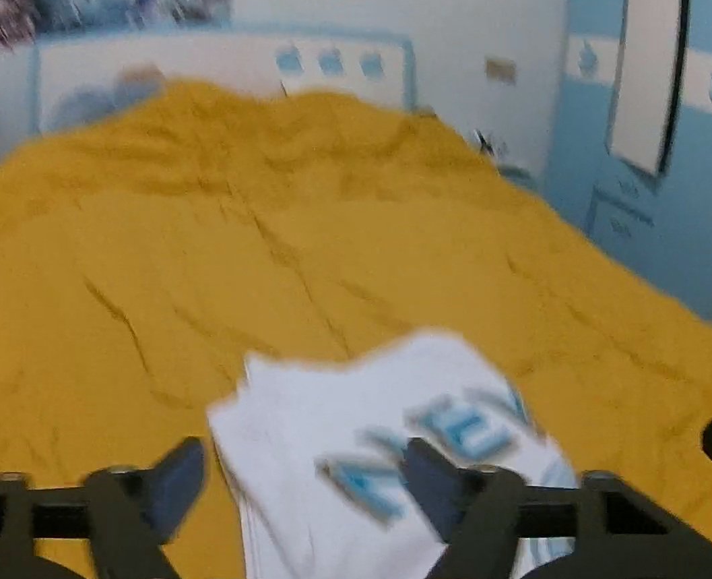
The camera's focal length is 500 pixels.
Operator: Which is closer to the camera if you compare the point at (554, 70) and the point at (55, 176)?
Robot: point at (55, 176)
Operator: Which is closer to the camera if you compare the point at (38, 342) and the point at (107, 207)?
Robot: point at (38, 342)
Operator: Which is closer to the camera if you compare the point at (657, 92) and the point at (296, 232)?
Robot: point at (296, 232)
Operator: What's the distance to the point at (17, 121) from the camera position (mm)? Digits only.
Robot: 1680
